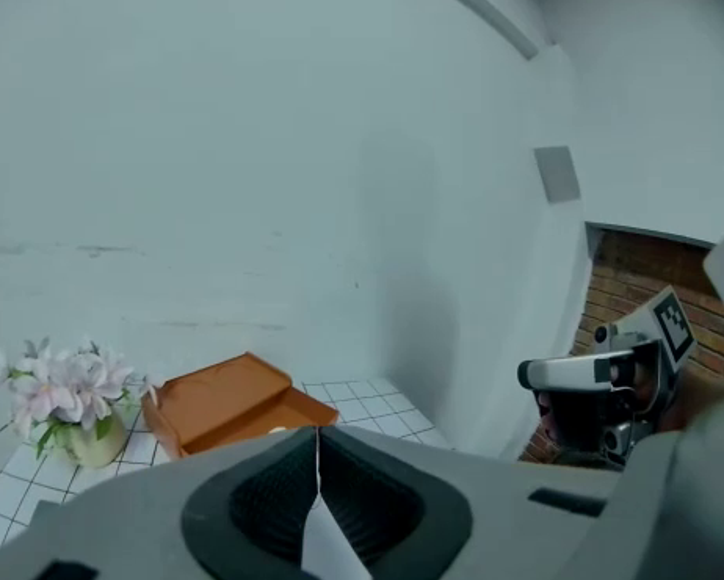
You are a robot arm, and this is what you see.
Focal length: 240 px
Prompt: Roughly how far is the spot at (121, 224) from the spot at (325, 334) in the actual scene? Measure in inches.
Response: It's about 20.1 in.

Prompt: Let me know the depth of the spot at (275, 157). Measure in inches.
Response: It's about 17.0 in away.

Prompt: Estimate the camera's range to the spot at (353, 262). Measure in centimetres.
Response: Depth: 55.6 cm.

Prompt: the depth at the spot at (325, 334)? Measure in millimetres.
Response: 560 mm, roughly.

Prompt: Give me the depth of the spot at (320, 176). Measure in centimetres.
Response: Close to 48.2 cm.

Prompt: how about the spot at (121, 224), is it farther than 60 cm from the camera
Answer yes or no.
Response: No.

